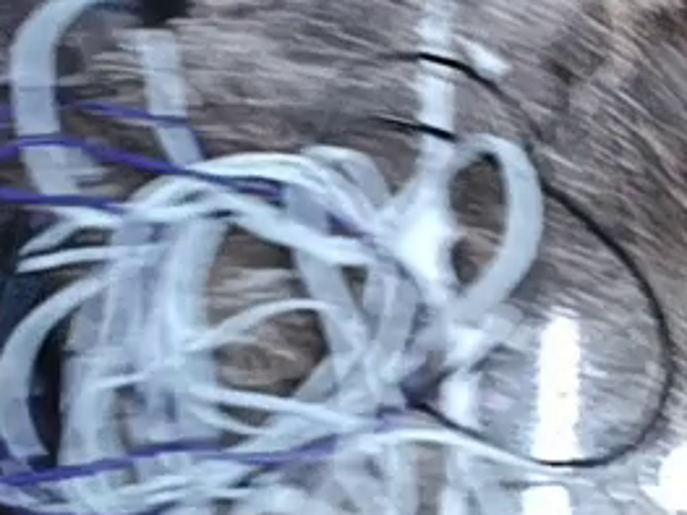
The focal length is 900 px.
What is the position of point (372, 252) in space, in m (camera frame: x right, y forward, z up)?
(0.006, 0.203, 0.001)

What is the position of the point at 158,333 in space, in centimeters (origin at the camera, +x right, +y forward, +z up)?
(-4.0, 18.8, -1.6)

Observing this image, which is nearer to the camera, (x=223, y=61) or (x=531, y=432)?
(x=531, y=432)

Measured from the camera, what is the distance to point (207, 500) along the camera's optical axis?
176 mm

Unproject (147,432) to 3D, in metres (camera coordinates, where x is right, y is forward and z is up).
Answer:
(-0.040, 0.179, -0.036)

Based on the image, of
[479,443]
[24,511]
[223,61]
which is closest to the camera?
[24,511]

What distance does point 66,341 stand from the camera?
0.18 m

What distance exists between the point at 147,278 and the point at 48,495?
5.2 cm

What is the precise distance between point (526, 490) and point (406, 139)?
0.09m

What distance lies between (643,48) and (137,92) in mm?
140

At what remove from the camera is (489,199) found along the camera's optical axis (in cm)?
21.3

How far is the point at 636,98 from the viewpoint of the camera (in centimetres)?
23.4

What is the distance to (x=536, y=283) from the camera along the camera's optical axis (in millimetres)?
206

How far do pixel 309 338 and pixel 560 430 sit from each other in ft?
0.19

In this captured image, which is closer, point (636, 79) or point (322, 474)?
point (322, 474)

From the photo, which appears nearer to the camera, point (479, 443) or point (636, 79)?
point (479, 443)

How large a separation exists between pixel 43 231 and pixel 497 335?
10.5cm

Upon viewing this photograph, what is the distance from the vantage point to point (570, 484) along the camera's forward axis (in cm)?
18.8

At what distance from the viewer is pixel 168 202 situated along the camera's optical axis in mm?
200

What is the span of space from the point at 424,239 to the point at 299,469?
61 millimetres

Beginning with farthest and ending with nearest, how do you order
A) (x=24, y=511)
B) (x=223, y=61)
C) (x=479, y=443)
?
1. (x=223, y=61)
2. (x=479, y=443)
3. (x=24, y=511)

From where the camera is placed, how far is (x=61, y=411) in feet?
0.58

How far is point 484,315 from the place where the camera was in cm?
20.1
